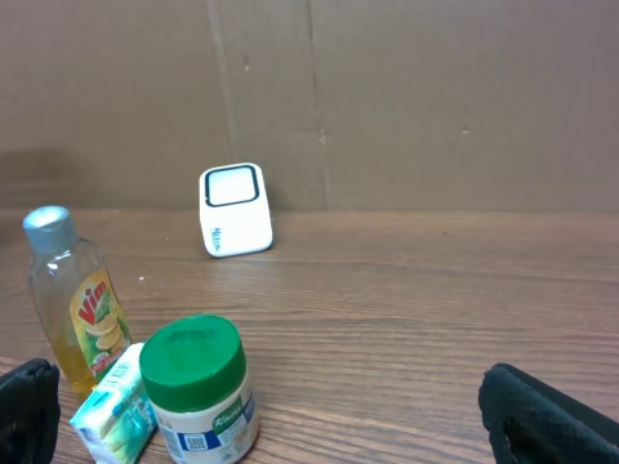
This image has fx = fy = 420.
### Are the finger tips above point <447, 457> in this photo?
Yes.

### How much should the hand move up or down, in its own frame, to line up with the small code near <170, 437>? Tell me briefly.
Move 157 mm down.

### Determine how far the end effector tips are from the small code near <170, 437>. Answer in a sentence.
The small code near <170, 437> sits 206 mm from the gripper's fingertips.

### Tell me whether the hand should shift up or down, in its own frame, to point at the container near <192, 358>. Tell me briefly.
Go down.

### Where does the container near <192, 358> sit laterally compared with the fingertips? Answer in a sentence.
With respect to the gripper tips, the lateral displacement of the container near <192, 358> is 56 mm to the left.

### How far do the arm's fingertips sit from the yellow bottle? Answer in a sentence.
Measured at the fingertips, my distance to the yellow bottle is 254 mm.

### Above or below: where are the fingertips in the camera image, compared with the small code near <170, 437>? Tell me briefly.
In the camera image, the fingertips are above the small code near <170, 437>.

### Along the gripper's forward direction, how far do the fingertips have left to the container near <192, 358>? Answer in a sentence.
For the fingertips to be even with the container near <192, 358>, the arm must advance 129 mm.

